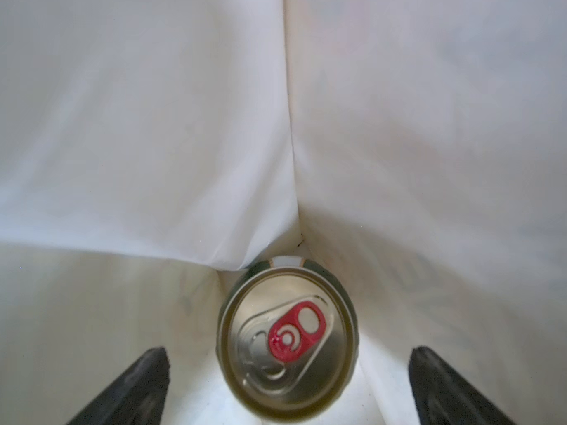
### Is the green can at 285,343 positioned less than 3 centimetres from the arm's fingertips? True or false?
True

